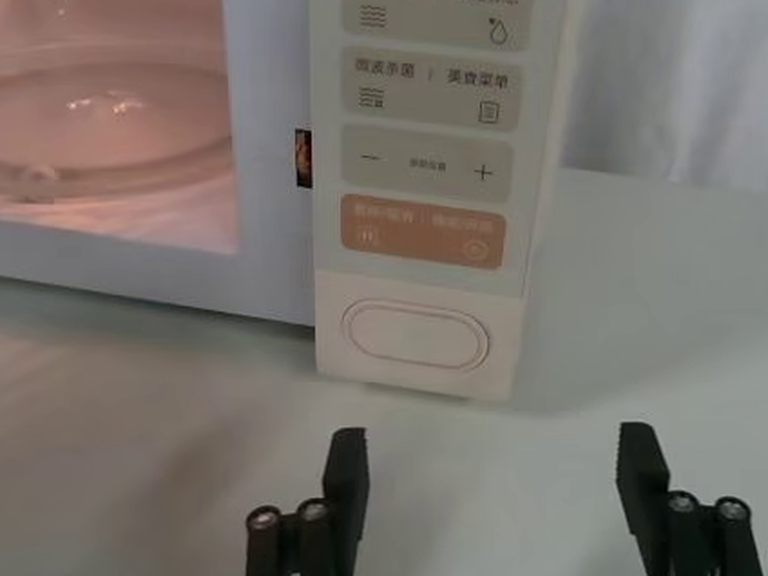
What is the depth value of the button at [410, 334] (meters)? 0.277 m
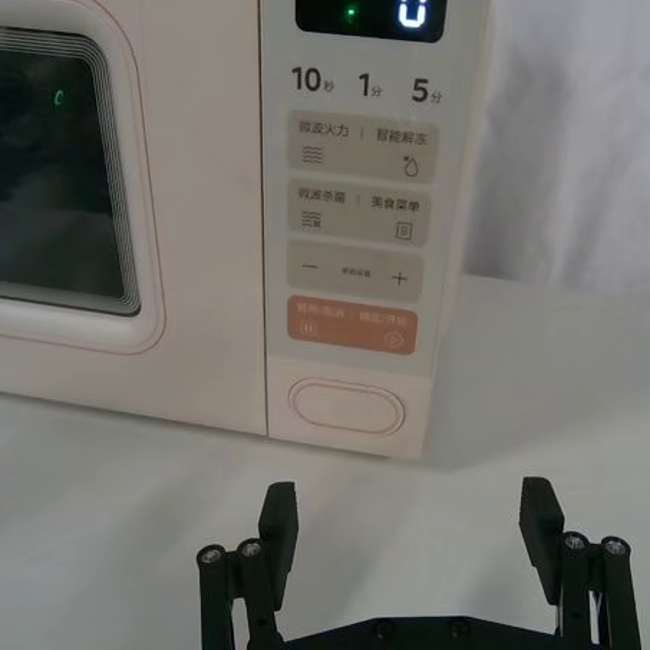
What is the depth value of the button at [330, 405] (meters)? 0.278 m
